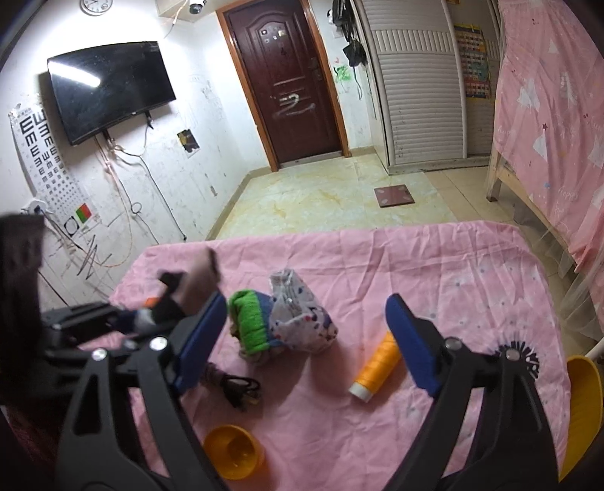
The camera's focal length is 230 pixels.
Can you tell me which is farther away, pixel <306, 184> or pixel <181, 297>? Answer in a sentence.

It would be pixel <306, 184>.

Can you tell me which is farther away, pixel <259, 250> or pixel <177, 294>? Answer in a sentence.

It would be pixel <259, 250>.

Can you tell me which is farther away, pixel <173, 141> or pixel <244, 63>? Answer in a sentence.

It would be pixel <244, 63>.

